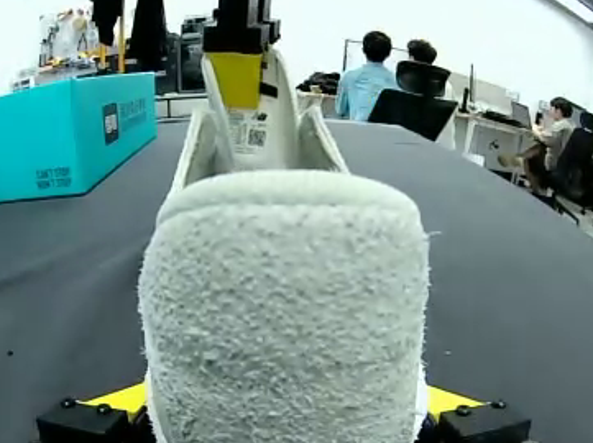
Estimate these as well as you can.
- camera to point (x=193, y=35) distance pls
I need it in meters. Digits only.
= 2.34
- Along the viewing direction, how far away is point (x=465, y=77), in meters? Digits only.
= 2.92
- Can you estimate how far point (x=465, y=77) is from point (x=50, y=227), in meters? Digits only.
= 3.55
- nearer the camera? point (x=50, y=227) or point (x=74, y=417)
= point (x=74, y=417)
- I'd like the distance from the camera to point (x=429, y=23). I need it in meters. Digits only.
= 2.81
